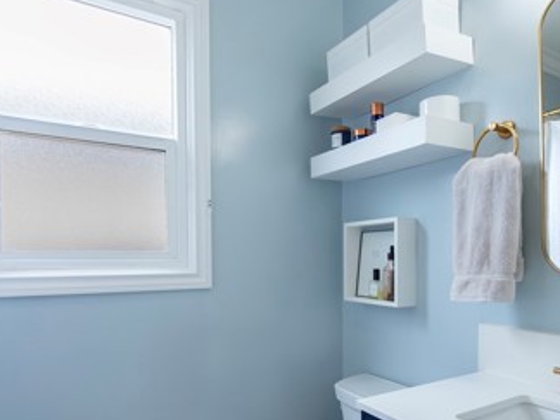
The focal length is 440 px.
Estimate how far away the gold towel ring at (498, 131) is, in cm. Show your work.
Edges: (472, 143), (519, 143)
Actual size ≈ 13.3 cm
Size in pixels = 519 − 472 = 47 px
Distance from the camera = focal length × actual size / size in pixels = 440 × 13.3 / 47 = 124.5 cm
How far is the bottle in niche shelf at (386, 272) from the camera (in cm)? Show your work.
Edges: (391, 244), (387, 300)
Actual size ≈ 20.9 cm
Size in pixels = √((391 − 387)² + (300 − 244)²) = 56 px
Distance from the camera = focal length × actual size / size in pixels = 440 × 20.9 / 56 = 164.2 cm
